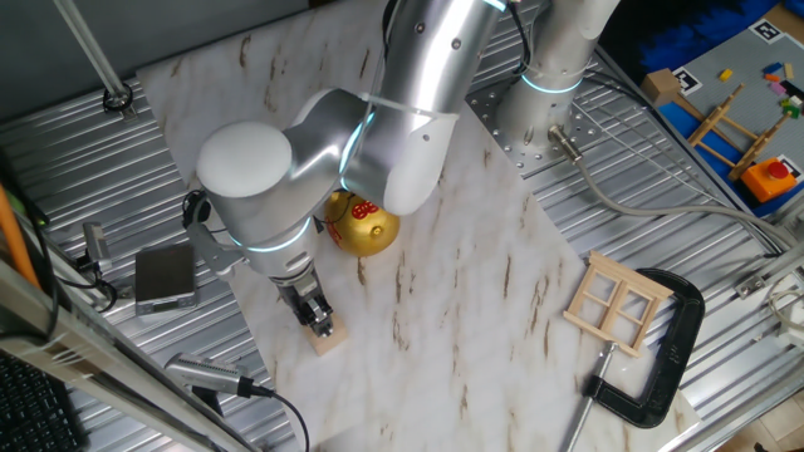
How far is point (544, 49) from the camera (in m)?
1.00
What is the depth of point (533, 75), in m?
1.06
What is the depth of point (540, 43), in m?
1.00
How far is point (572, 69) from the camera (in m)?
1.03
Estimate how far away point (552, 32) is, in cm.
97.2
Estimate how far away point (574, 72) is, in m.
1.04
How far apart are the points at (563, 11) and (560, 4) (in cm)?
1.4
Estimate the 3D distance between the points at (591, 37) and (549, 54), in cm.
7.3
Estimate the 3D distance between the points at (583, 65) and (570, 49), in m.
0.07
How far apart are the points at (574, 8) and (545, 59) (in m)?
0.12
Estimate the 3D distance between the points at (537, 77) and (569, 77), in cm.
5.8
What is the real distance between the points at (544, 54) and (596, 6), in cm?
14.2
